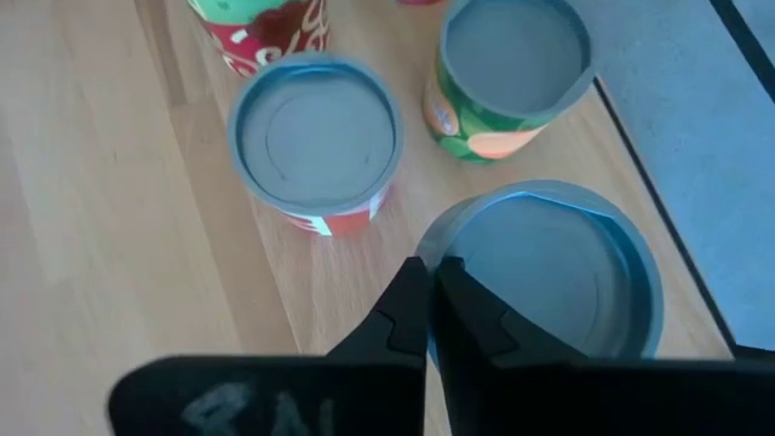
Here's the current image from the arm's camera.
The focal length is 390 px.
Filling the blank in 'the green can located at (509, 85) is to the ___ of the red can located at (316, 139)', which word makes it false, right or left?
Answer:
left
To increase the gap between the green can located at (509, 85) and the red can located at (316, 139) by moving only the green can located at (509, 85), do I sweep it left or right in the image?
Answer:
right
